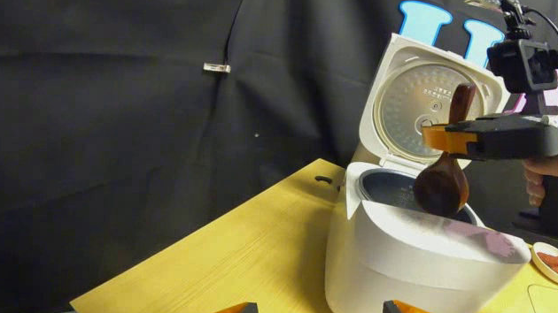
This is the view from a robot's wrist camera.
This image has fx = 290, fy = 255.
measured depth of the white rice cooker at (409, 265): 22.9 centimeters
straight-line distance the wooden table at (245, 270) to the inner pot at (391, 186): 30.2 centimeters
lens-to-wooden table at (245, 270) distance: 37.5 centimeters
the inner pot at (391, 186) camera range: 47.9 centimeters
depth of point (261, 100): 92.8 centimeters
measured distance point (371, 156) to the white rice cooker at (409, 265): 32.5 centimeters
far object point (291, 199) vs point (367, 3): point (367, 3)
